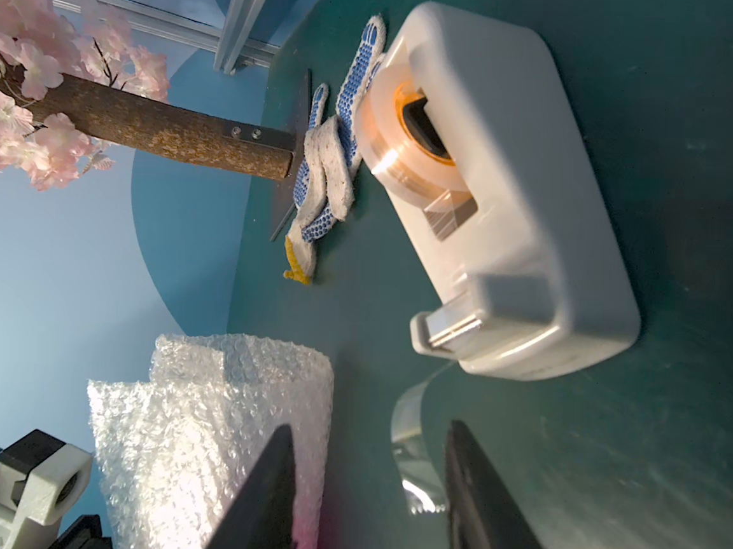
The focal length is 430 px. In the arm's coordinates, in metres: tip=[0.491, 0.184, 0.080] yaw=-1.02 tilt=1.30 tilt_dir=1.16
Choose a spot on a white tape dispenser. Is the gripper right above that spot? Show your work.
White tape dispenser: at (471, 148)
Spot straight below the gripper: (580, 459)
Error right in the picture ≈ 0.017 m, ignoring height (the point only appears left of the landing spot because of the viewpoint)
Error up in the picture ≈ 0.076 m
Picture right, in the arm's axes = (cos(yaw), sin(yaw)) = (cos(-1.02), sin(-1.02)) = (0.523, -0.852)
Picture up, in the arm's axes = (-sin(yaw), cos(yaw)) = (0.852, 0.523)
Move = error right * picture right + error up * picture up = 0.017 * (0.523, -0.852) + 0.076 * (0.852, 0.523) = (0.074, 0.025) m
Target = tip + move = (0.491, 0.184) + (0.074, 0.025) = (0.565, 0.209) m
Length of the move = sqrt(0.074^2 + 0.025^2) = 0.078 m
Lined up (within 0.02 m)? 0.078 >= 0.02, so no
